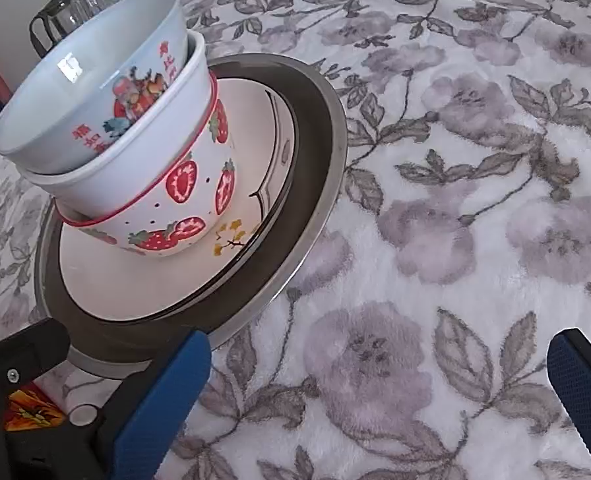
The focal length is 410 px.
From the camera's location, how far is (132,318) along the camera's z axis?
0.190m

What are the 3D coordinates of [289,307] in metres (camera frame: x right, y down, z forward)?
(-0.004, 0.039, 0.231)

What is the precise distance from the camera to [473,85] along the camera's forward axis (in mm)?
266

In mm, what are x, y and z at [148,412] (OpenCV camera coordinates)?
(-35, 38, 82)

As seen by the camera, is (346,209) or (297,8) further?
(297,8)

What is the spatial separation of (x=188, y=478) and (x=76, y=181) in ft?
0.540

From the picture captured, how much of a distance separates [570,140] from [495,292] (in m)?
0.121

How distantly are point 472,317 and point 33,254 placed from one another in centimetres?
40.4

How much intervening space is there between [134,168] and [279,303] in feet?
0.377

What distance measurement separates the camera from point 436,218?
0.225 metres

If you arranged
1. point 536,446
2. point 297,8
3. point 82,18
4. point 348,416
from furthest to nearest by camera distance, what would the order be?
point 82,18 → point 297,8 → point 348,416 → point 536,446

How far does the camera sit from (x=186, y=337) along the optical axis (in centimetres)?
10.5

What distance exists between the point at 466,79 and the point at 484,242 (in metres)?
0.143

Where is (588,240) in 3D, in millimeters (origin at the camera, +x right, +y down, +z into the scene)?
(160, 3, 181)

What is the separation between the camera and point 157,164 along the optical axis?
16.7cm

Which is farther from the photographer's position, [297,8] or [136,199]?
[297,8]

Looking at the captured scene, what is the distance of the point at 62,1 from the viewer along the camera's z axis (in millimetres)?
624

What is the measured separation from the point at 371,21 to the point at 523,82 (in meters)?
0.173

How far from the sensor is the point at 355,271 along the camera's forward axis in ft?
0.744

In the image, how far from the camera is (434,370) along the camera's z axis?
18.4cm

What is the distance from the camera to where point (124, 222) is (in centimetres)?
17.8

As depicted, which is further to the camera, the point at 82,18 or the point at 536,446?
the point at 82,18

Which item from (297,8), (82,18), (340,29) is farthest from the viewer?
(82,18)
